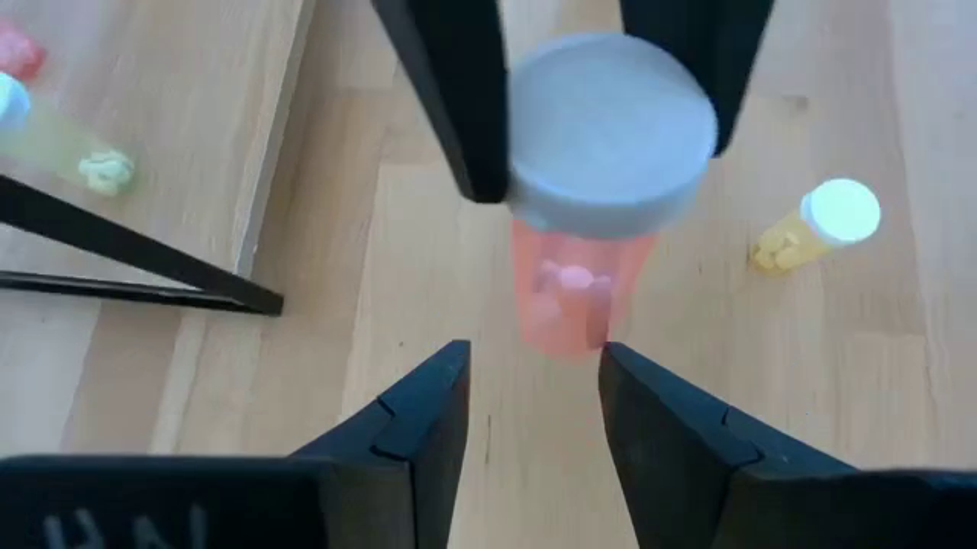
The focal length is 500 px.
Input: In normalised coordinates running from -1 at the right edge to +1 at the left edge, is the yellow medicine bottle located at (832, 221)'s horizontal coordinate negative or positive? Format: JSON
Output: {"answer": "negative"}
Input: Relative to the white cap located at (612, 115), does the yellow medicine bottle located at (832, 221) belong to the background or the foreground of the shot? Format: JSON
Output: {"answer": "the background"}
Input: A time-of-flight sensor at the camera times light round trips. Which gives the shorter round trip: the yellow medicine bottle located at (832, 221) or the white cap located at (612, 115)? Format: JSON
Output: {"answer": "the white cap"}
